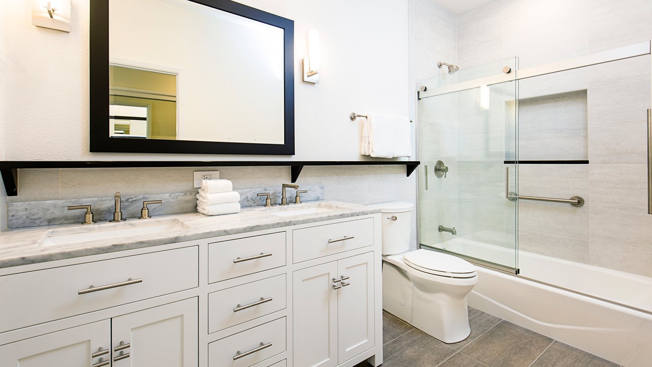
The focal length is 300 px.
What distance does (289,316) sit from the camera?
1.30 metres

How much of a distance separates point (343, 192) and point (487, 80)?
1.33 meters

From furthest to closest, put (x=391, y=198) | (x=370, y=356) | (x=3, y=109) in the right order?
(x=391, y=198), (x=370, y=356), (x=3, y=109)

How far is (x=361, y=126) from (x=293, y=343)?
1.49 metres

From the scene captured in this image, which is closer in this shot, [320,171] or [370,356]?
[370,356]

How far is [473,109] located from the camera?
2295 mm

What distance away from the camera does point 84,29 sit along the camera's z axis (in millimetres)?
1302

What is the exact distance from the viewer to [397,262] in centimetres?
214

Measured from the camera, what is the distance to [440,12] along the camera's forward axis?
2.92 m

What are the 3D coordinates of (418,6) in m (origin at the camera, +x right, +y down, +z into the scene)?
(0.82, -1.57, 2.68)

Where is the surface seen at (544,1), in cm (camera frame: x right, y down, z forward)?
(180, -150, 250)

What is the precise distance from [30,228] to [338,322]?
52.8 inches

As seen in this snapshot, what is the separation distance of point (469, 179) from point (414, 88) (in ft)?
3.03

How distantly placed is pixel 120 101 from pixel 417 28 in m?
2.39

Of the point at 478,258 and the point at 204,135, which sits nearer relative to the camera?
the point at 204,135

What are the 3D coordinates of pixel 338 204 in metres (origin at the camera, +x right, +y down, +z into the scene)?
(0.07, 0.13, 1.80)

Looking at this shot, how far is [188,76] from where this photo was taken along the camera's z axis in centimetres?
153

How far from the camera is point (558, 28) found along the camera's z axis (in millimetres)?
2422

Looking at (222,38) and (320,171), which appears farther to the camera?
(320,171)

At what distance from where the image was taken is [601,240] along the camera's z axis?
2.21 m

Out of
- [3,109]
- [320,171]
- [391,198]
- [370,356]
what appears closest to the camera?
[3,109]

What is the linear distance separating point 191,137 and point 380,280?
123cm

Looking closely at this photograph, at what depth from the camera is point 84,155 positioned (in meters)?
1.31
